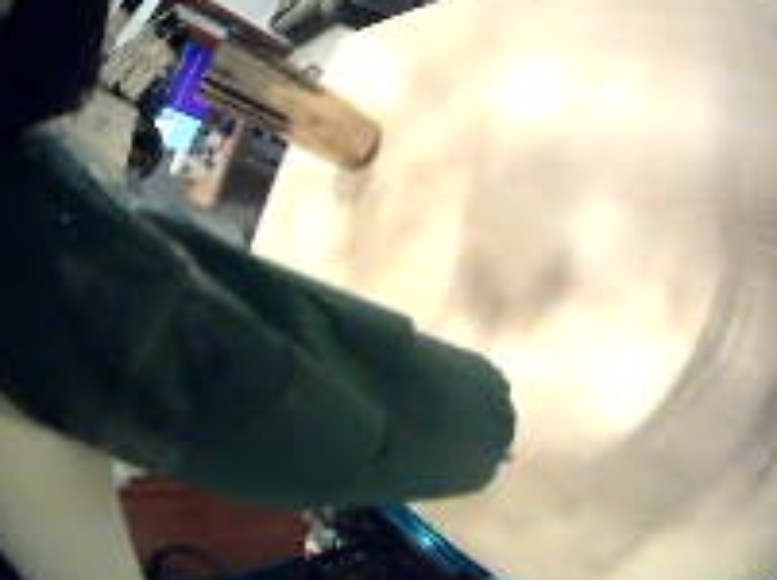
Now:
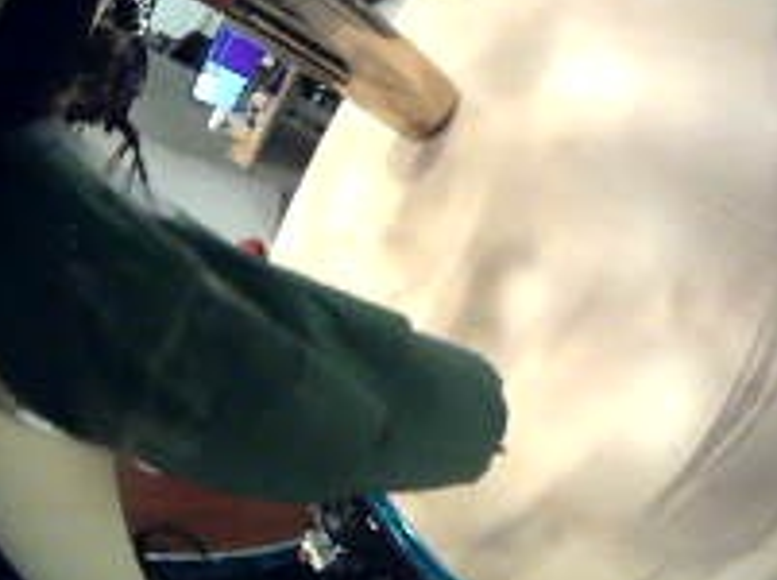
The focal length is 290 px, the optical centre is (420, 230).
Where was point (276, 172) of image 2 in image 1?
[236, 207]
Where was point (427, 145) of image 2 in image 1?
[364, 172]
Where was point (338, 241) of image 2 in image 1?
[300, 256]
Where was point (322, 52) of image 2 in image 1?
[273, 112]
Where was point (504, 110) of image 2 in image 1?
[408, 141]
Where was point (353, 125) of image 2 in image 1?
[304, 161]
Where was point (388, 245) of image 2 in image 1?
[337, 251]
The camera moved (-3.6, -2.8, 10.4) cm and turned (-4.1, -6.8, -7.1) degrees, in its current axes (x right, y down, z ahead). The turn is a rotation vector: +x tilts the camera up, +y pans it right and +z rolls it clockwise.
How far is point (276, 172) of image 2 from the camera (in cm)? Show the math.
In image 1: (236, 207)
Lens distortion: too large to triangulate
Depth by eye ≈ 261.2 cm
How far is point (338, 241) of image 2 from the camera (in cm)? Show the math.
In image 1: (300, 256)
Lens distortion: small
Corrected for the turn = (300, 256) rotated by (4.1, 6.8, 7.1) degrees = (338, 222)
Parallax in y = 222 − 241 = -19 px
Pixels from centre = 222 − 230 = -8 px
Depth = (focal length × move down − pixels from centre × move ahead) / parallax = (290 × (-2.8) − (-8) × 10.4) / (-19) = (-812 − (-83.2)) / (-19) = -728.8 / (-19) = 38.4 cm
